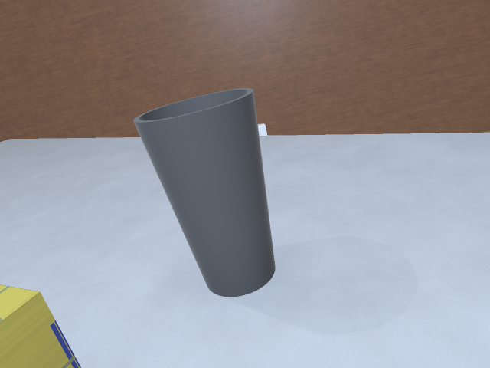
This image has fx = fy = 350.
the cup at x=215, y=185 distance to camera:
6.9in
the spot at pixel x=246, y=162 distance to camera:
7.1in
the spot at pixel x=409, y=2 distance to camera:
99.2in
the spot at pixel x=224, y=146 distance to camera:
6.7in
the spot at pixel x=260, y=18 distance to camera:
103.8in
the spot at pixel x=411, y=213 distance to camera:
9.8in
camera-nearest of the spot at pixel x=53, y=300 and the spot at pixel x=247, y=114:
the spot at pixel x=247, y=114
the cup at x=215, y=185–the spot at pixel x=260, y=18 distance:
108.6in
